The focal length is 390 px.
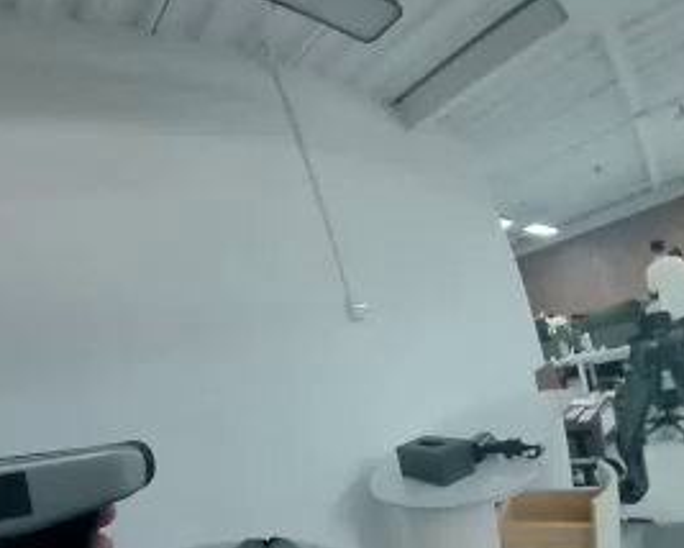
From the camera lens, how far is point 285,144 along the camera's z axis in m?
1.59

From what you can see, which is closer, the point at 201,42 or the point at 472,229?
the point at 201,42

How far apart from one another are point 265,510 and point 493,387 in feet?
5.17

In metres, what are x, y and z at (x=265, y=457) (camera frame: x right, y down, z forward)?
(-0.213, 0.529, 1.018)

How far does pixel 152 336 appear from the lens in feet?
3.03

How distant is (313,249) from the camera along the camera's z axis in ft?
4.83

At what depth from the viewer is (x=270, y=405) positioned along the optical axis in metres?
1.10

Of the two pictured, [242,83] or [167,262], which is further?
[242,83]

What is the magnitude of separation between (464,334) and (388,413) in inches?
31.58

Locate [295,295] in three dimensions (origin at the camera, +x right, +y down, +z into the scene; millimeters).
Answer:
(-157, 73, 1327)

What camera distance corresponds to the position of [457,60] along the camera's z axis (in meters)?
2.14

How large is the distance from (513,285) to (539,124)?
1.50 metres

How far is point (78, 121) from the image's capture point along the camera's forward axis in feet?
3.28

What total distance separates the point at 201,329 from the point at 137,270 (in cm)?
24.4

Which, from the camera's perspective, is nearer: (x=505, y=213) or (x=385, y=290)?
(x=385, y=290)

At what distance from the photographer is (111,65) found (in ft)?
3.79

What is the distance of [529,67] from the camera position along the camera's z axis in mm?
2422
